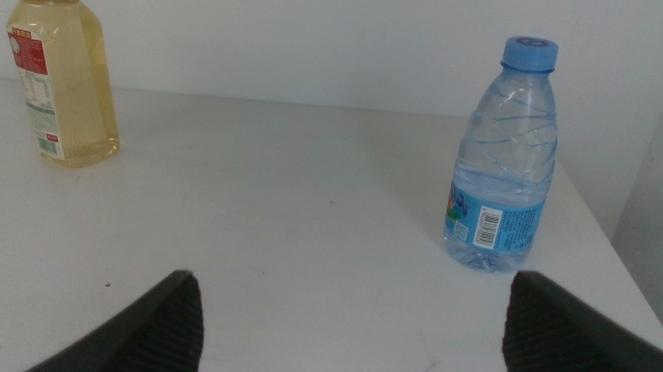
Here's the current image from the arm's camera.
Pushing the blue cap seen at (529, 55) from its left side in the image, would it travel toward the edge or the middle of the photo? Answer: The edge
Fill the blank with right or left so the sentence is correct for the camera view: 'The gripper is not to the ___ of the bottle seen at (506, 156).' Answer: Right
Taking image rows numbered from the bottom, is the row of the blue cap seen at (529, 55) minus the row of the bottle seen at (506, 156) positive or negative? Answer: Positive
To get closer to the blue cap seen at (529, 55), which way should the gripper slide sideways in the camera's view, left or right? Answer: Right
